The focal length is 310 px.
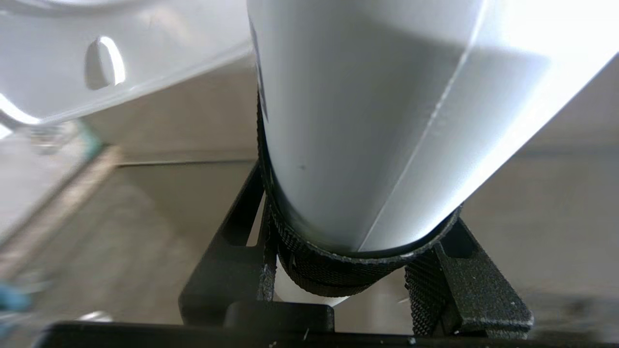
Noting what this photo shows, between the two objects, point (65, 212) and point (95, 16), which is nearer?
point (95, 16)

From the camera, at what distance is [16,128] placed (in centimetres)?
34.0

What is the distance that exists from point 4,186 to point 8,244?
0.13 meters

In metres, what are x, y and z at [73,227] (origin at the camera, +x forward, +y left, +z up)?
(0.790, 0.611, -0.136)

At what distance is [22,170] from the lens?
0.71 metres

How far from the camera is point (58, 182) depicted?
2.574 feet

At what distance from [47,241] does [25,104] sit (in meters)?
0.58

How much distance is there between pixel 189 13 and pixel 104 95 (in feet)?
0.43

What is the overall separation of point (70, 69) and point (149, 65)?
7.6cm

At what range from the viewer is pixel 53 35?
262 mm

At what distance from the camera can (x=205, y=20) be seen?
252 mm

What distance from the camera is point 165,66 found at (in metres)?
0.28

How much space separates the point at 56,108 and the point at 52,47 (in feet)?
0.24

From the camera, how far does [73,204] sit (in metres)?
0.81

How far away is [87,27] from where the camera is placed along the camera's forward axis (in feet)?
0.84

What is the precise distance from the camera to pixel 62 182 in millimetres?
795

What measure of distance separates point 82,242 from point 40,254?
96mm

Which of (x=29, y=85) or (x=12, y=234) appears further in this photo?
(x=12, y=234)

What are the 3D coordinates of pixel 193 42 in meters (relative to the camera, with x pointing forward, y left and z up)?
(0.266, 0.101, 0.113)

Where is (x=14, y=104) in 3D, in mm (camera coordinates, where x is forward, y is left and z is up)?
(313, 302, 71)
